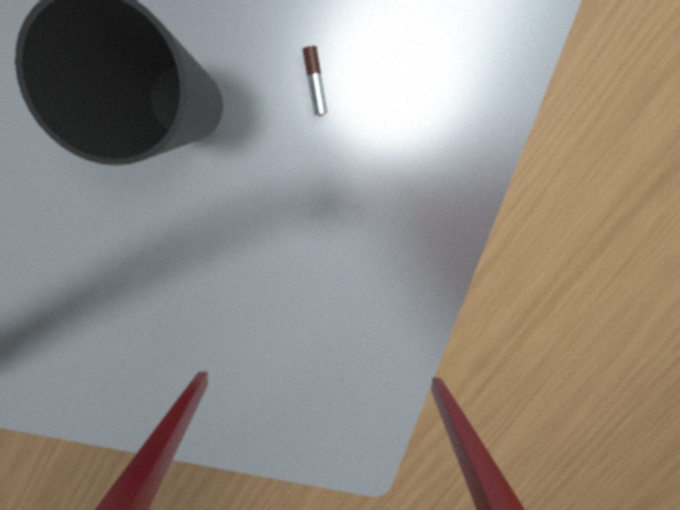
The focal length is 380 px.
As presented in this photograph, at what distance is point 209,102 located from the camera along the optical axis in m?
0.227

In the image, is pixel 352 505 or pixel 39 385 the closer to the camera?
pixel 39 385

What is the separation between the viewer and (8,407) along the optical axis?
0.342m

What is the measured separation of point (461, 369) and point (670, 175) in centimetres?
23.1

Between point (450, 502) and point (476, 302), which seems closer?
point (476, 302)

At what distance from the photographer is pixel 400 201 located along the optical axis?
301 mm

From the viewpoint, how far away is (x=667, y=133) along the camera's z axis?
0.295 metres

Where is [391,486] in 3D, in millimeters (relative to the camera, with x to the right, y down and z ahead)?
(52, 234, 385)

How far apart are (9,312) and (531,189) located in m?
0.438

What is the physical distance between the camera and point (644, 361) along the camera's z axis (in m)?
0.353

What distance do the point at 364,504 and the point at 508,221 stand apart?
0.314 m

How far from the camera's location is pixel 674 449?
0.383m

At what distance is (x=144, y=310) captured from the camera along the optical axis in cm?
32.0

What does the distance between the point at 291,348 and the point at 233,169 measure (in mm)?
159

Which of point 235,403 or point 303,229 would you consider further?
point 235,403

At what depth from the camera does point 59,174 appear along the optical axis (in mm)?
287

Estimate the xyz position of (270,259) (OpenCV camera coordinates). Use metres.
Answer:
(-0.057, 0.004, 0.311)
